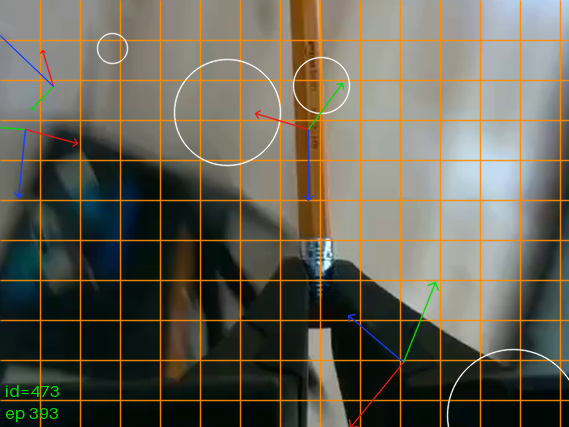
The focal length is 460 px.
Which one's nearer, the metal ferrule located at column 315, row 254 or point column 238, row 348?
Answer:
point column 238, row 348
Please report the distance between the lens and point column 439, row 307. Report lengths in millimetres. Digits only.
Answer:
346
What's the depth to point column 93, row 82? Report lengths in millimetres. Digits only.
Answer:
215
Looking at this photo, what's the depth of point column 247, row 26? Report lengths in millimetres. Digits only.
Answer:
236
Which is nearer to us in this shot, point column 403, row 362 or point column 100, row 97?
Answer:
point column 403, row 362
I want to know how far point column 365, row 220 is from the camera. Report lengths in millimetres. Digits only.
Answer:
298
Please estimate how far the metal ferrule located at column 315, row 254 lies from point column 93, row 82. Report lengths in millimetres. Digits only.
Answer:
166
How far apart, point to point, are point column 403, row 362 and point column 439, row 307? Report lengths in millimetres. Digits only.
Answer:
305
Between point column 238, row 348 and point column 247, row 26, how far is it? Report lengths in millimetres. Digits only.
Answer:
207
